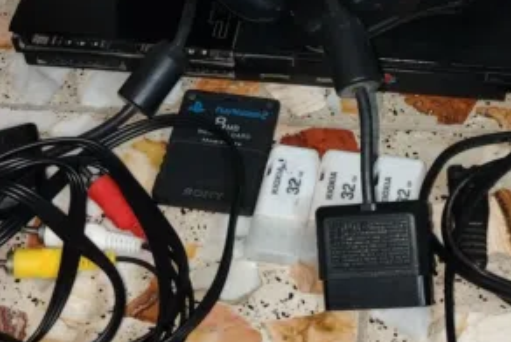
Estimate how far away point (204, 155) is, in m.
0.42
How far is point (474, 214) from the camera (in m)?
0.39
